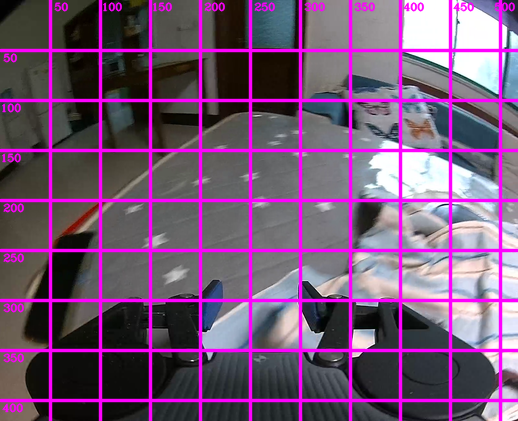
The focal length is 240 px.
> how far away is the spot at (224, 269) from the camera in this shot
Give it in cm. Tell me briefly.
24.3 cm or so.
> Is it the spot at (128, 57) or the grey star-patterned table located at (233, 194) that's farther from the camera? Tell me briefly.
Farther: the spot at (128, 57)
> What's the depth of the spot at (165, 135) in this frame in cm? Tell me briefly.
Approximately 225.4 cm.
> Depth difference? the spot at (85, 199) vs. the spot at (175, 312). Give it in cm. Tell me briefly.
Estimated 145.4 cm.
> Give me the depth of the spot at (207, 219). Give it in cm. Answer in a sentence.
I'd estimate 29.9 cm.
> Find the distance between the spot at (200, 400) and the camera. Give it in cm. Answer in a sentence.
It's roughly 4.5 cm from the lens.
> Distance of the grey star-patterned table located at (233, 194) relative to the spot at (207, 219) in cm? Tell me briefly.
Around 6.0 cm, point to point.
